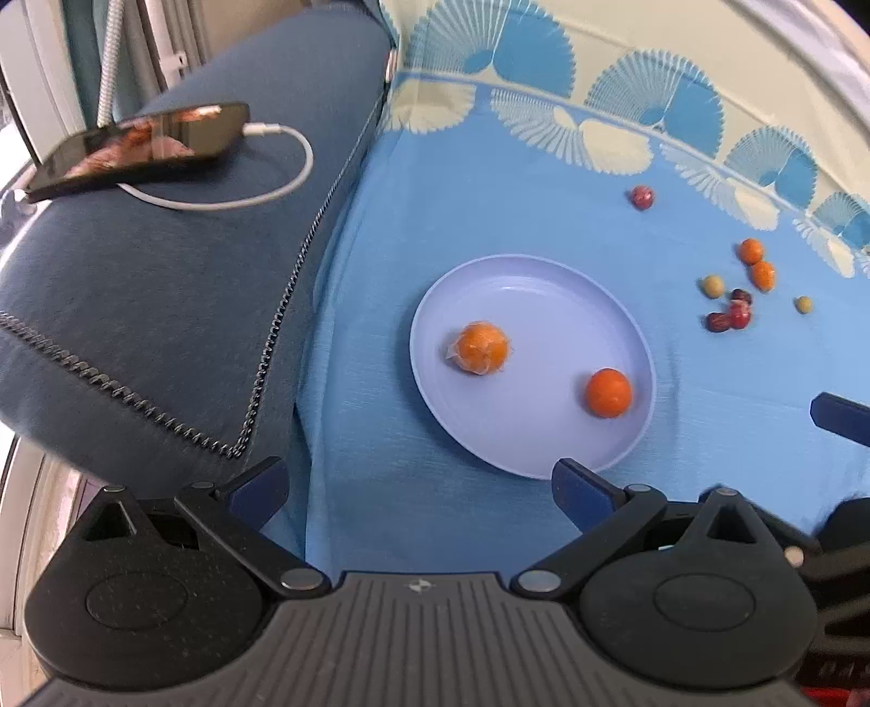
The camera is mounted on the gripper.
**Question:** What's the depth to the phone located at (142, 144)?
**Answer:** 174 mm.

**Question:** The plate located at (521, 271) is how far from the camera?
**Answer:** 340 mm.

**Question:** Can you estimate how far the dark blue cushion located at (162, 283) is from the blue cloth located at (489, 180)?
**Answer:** 382 mm.

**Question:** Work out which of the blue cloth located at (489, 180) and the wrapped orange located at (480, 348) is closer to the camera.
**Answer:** The wrapped orange.

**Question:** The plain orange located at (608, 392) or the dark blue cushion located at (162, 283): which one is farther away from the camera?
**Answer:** The plain orange.

